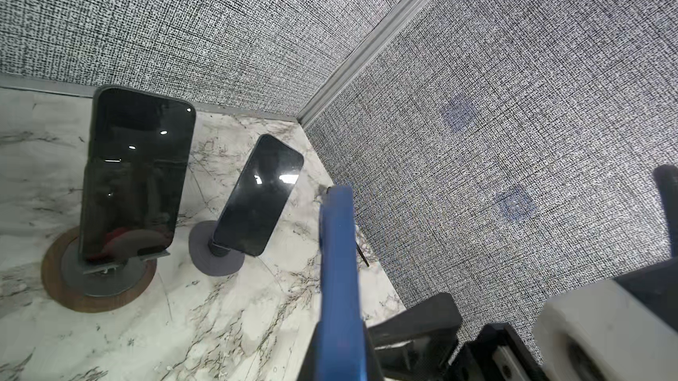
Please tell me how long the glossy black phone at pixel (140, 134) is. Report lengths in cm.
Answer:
14.5 centimetres.
